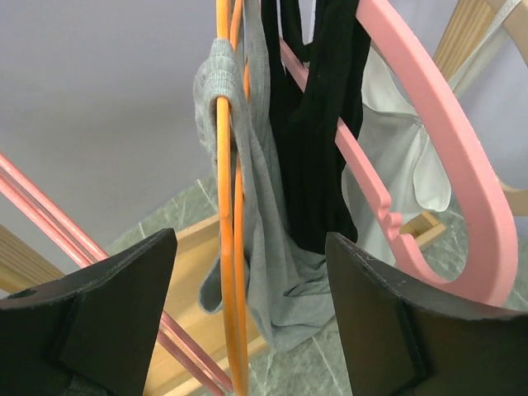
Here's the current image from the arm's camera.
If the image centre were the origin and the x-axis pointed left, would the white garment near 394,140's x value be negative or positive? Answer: negative
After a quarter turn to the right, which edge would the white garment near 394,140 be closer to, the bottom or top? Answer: bottom
